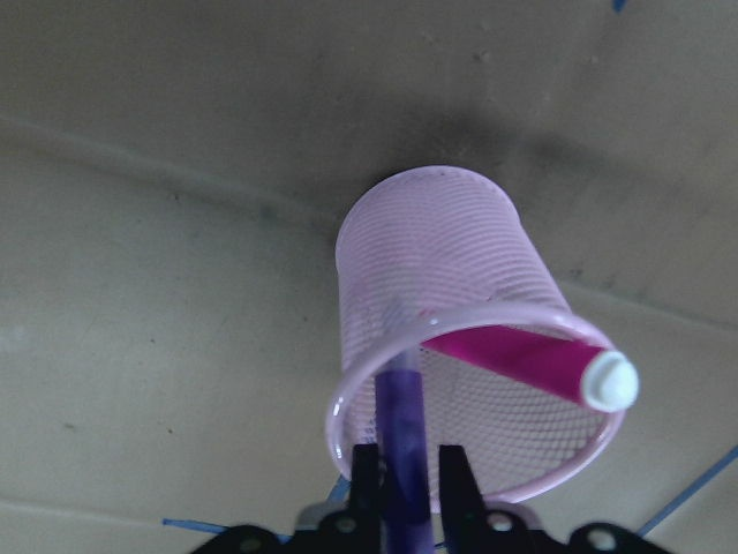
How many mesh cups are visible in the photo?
One

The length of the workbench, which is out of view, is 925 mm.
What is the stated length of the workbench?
925 mm

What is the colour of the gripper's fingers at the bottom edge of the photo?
Black

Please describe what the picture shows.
A robot gripper holds a purple, pen-like object at the opening of a pale pink mesh cup, which also contains a bright pink pen-like object with a white end, above a greyish-beige surface with blue strips.

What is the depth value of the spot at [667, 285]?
About 25.7 cm from the camera.

